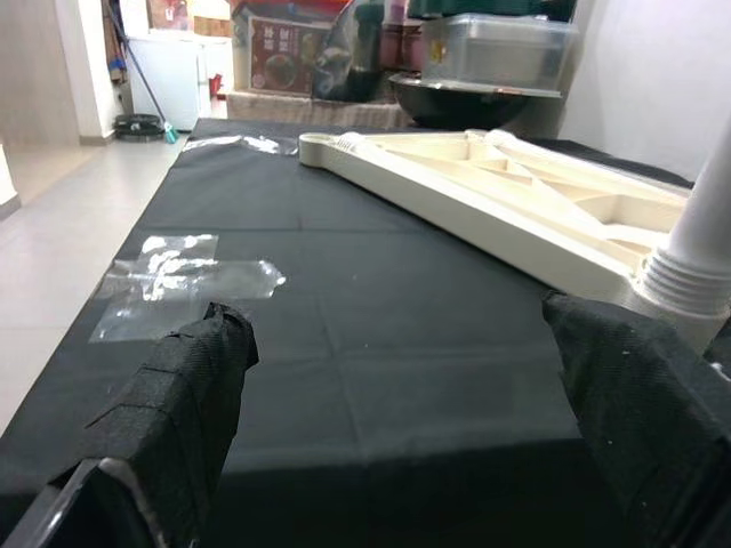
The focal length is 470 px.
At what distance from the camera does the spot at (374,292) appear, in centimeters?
34.3 centimeters
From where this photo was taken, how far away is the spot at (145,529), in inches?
2.5 inches
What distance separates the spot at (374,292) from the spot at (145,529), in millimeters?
283 millimeters
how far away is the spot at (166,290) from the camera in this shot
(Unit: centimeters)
31.3 centimeters
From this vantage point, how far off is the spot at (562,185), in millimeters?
585 millimeters
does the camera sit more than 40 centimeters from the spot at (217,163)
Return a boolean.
True
